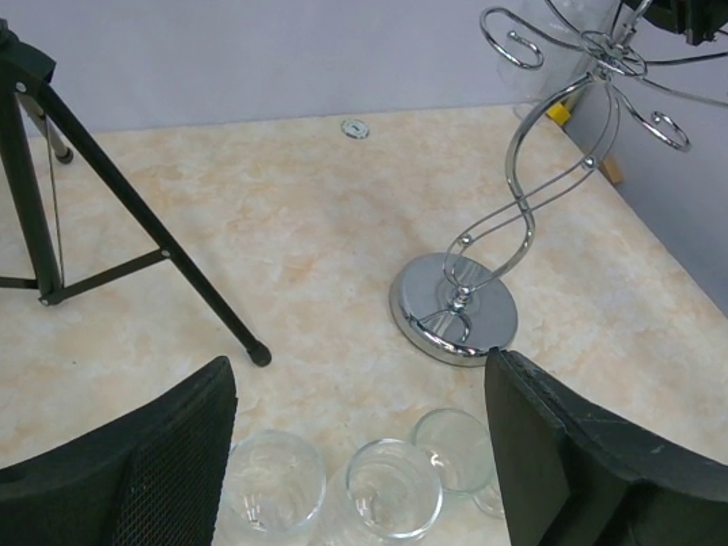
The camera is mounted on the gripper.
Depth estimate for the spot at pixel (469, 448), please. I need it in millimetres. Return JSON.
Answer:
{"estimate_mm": 495}
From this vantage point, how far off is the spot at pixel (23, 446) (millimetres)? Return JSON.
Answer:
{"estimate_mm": 463}
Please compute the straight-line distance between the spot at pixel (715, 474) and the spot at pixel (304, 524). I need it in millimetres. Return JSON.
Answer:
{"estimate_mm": 269}
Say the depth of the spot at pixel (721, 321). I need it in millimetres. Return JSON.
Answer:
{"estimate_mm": 774}
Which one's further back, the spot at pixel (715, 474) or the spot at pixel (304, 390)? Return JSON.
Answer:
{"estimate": "spot at pixel (304, 390)"}
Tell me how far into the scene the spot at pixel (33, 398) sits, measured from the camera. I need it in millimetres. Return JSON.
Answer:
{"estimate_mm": 488}
